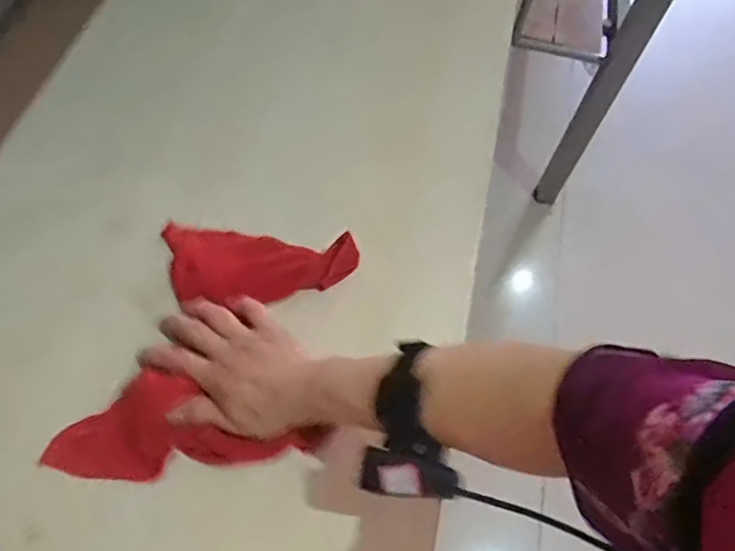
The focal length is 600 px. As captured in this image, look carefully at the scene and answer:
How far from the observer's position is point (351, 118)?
34.74 inches

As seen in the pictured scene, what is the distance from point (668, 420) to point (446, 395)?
145 millimetres

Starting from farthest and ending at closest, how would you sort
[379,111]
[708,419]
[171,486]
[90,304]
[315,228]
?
1. [315,228]
2. [379,111]
3. [90,304]
4. [171,486]
5. [708,419]

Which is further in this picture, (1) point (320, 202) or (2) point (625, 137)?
(2) point (625, 137)

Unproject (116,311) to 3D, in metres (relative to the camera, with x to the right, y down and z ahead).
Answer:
(-0.232, 0.033, 0.563)

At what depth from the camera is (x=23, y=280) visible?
0.564 metres

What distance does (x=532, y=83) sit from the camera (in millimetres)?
1562

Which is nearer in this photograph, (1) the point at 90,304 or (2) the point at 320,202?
(1) the point at 90,304

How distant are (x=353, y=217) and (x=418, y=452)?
21.78 inches

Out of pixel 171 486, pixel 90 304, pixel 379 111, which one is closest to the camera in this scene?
pixel 171 486

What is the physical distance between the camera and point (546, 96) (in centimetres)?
152.0

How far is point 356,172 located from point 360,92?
116mm

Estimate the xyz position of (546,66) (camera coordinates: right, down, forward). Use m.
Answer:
(0.449, -0.524, 1.477)

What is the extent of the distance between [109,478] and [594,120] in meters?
1.293

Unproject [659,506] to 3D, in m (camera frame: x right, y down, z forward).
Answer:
(0.129, 0.102, 0.258)

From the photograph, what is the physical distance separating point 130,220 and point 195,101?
15.40 inches

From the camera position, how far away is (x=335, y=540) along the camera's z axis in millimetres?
473

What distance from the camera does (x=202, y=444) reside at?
0.491 m

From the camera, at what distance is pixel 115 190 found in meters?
0.631

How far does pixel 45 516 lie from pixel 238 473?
0.144 metres

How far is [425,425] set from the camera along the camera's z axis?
403 millimetres

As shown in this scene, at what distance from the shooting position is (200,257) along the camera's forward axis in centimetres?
57.0

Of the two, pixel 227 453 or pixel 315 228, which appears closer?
pixel 227 453
